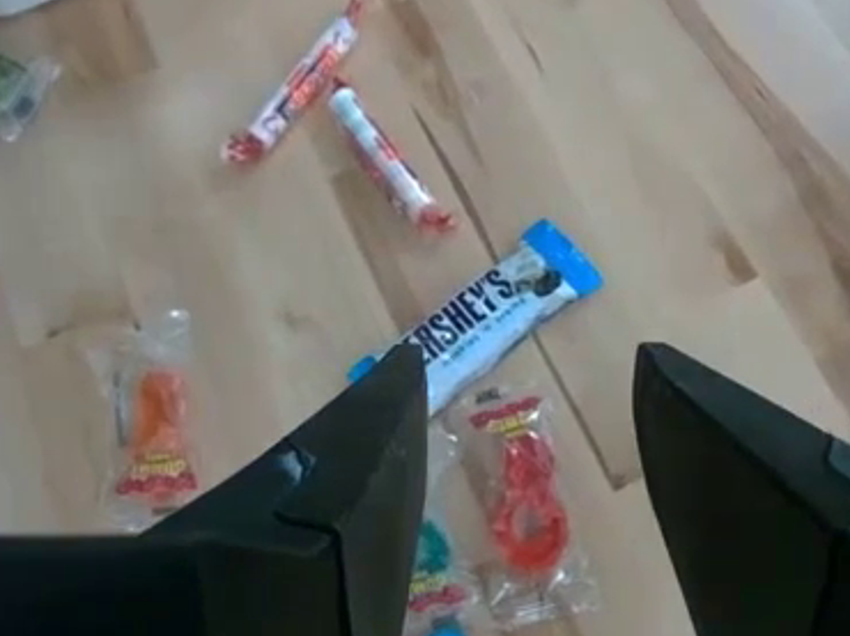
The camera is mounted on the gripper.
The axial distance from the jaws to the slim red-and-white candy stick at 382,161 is 18.9 centimeters.
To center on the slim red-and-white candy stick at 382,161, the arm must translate left.
